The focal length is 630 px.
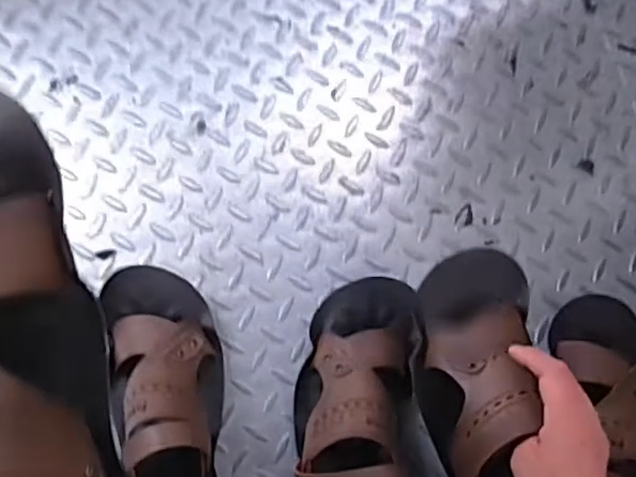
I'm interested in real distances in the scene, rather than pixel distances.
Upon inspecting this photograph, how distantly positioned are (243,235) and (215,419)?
0.198 metres

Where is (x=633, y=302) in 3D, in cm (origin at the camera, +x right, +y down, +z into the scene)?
(33.3, 7.2, 66.5)

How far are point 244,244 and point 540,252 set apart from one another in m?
0.316

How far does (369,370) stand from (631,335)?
0.268 m

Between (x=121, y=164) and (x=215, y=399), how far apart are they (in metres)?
0.282

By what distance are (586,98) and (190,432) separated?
22.60 inches

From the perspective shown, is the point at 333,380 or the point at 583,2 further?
the point at 583,2

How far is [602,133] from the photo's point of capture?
2.430ft

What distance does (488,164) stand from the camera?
0.721 meters

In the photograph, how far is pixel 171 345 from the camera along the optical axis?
57.2cm

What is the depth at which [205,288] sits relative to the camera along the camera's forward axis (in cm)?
64.9

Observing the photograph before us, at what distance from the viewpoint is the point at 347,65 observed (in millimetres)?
761

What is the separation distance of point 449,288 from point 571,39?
0.415 meters

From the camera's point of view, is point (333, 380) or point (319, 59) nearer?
point (333, 380)

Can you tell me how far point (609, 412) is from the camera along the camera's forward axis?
0.547 m

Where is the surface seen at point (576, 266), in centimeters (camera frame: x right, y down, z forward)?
(27.5, 3.5, 67.6)

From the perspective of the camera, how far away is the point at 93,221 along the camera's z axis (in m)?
0.673

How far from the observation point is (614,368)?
1.933ft

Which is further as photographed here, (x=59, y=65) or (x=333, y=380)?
(x=59, y=65)

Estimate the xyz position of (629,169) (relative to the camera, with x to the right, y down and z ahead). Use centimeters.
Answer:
(34.6, -7.0, 72.7)

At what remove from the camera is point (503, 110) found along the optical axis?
0.745 m
